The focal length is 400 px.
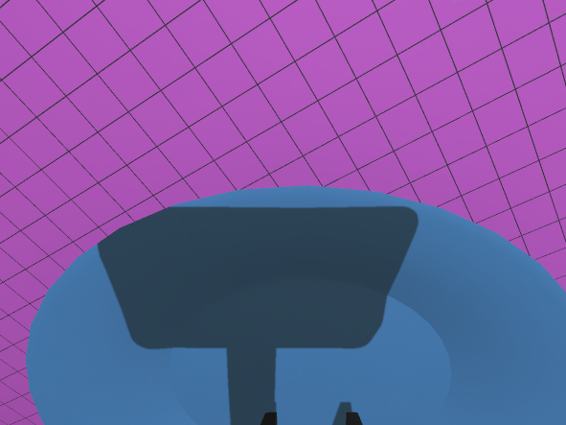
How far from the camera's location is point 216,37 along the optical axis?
0.092 m

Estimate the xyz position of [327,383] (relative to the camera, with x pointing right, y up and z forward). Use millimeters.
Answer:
(16, -61, 144)

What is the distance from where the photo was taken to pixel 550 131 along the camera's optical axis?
95mm

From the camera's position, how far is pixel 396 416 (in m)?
0.151

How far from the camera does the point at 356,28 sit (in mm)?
88

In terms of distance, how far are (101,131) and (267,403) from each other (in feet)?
0.362

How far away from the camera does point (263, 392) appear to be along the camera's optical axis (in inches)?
5.89

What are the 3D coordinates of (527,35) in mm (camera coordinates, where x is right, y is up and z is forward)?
(54, 39, 85)

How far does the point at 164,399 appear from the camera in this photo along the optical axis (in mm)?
153

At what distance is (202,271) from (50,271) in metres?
0.053

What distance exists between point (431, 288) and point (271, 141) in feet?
0.198

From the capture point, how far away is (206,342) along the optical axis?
138 millimetres

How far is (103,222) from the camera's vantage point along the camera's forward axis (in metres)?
0.121
